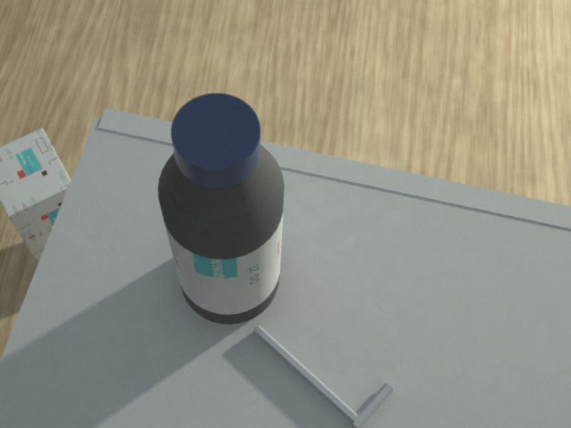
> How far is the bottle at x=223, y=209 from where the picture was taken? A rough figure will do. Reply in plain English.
Roughly 28 centimeters.
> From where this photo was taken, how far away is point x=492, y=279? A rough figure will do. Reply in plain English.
Close to 39 centimeters.
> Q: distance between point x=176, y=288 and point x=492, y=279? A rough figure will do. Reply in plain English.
It comes to 15 centimeters.
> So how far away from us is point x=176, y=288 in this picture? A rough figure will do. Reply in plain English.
Somewhere near 39 centimeters.
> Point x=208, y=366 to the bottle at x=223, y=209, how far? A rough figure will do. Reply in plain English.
Straight line: 11 centimeters.
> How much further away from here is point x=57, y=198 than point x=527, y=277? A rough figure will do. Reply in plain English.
It's 36 centimeters deeper.
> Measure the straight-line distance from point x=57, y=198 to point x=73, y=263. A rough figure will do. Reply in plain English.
I get 38 centimeters.
